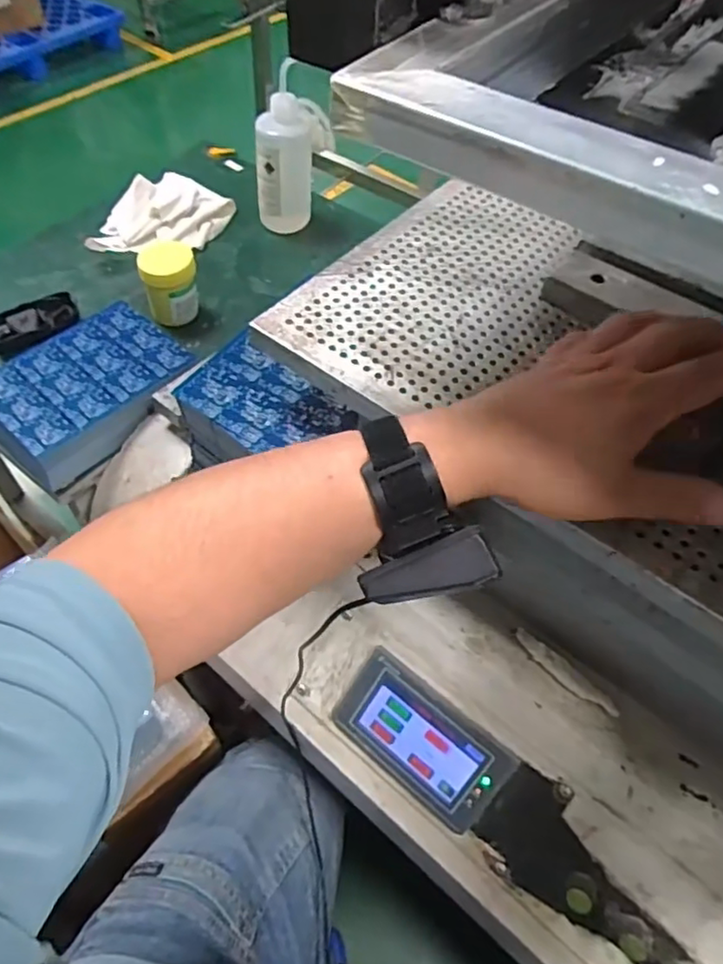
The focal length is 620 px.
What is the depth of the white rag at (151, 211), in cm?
88.6
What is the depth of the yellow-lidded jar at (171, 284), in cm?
74.6
